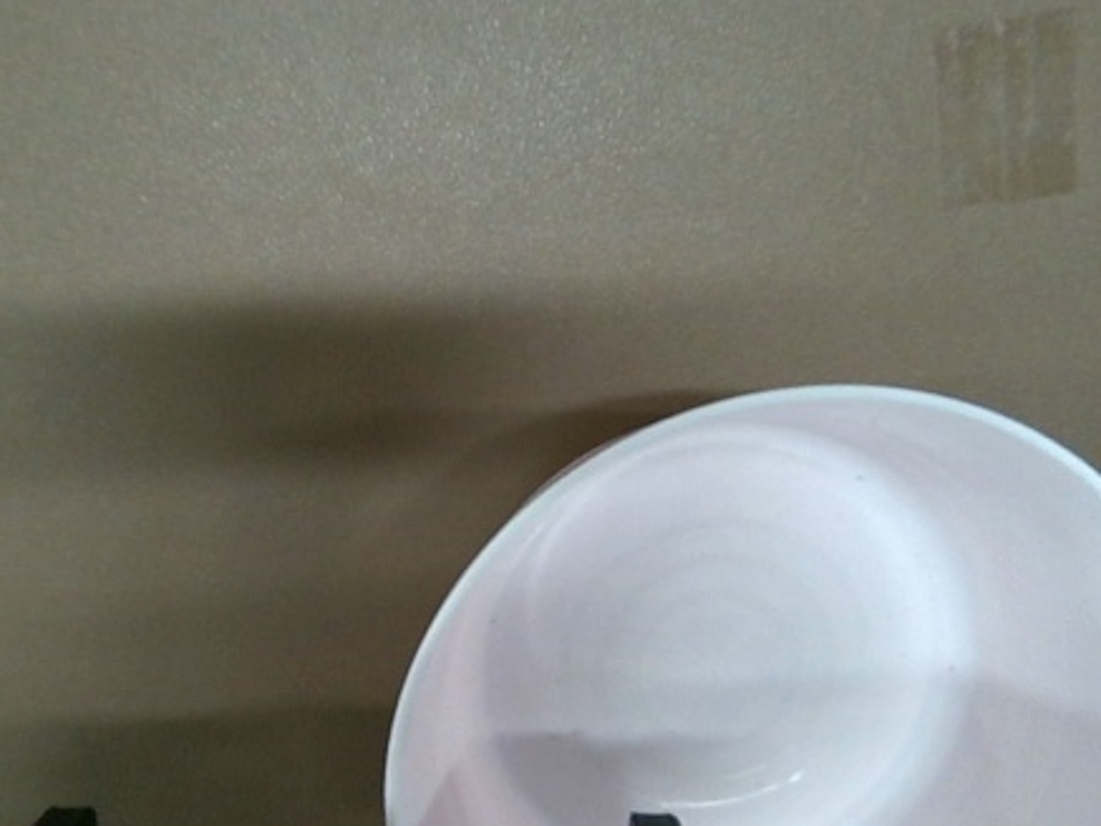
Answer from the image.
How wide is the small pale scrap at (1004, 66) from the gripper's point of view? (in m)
Somewhere near 0.022 m.

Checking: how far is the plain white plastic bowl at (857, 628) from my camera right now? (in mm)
Its depth is about 179 mm.

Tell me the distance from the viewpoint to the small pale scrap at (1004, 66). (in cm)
15.9 cm, roughly.

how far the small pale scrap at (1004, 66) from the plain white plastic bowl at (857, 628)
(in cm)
Looks like 9.9 cm.

